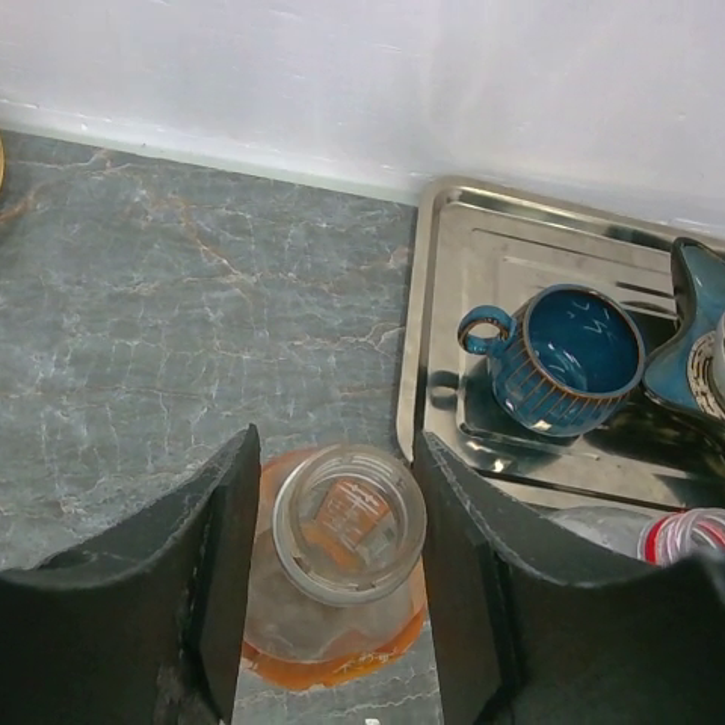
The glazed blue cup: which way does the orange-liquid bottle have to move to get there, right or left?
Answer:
right
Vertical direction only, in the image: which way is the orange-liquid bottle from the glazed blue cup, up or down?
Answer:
down
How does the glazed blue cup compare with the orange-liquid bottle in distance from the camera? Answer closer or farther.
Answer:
farther
